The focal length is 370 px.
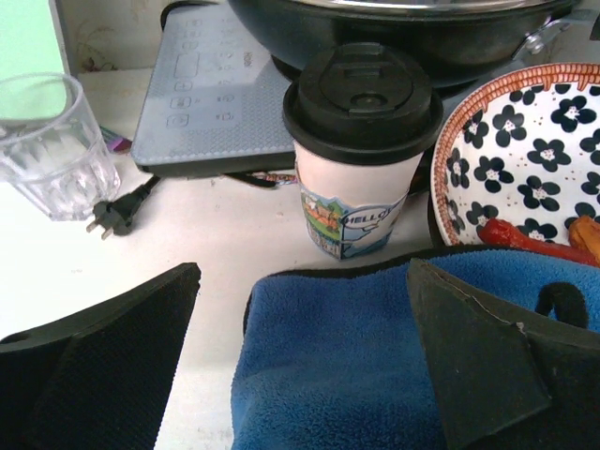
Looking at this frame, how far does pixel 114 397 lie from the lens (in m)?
0.086

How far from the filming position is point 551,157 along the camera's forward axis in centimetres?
25.2

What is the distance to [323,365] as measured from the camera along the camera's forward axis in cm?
18.0

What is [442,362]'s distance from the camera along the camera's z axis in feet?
0.369

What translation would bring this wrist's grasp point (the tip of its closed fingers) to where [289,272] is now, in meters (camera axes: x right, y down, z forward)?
(-0.004, 0.014, 0.111)

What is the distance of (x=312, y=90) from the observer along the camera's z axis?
0.612ft

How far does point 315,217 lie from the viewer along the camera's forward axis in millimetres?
241

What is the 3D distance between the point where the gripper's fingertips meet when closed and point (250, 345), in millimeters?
66

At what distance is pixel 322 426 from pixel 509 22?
9.24 inches

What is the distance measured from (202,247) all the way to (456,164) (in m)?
0.189

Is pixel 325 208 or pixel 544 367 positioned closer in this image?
pixel 544 367

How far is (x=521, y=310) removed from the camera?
9.3 cm

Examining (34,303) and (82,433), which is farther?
(34,303)

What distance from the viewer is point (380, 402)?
0.516ft

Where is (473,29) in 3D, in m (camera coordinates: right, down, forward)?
(0.098, -0.113, 0.208)

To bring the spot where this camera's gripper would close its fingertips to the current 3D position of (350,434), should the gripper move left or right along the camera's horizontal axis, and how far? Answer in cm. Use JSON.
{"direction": "right", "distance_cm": 2.5}

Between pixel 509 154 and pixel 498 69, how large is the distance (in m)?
0.061

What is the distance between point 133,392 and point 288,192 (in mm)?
227

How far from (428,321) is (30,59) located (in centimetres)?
33.2

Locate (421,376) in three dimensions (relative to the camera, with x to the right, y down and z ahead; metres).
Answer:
(0.054, 0.068, 0.167)

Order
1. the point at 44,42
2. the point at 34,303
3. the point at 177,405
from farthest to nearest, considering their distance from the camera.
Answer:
the point at 44,42, the point at 34,303, the point at 177,405

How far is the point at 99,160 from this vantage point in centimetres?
28.3

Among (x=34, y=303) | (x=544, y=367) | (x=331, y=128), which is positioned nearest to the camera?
(x=544, y=367)

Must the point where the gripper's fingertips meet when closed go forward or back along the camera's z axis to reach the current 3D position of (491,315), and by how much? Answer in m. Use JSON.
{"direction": "back", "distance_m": 0.061}

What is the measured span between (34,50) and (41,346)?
0.987 ft

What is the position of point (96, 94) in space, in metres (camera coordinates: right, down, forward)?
(-0.237, -0.153, 0.419)

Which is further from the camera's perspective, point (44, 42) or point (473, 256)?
point (44, 42)
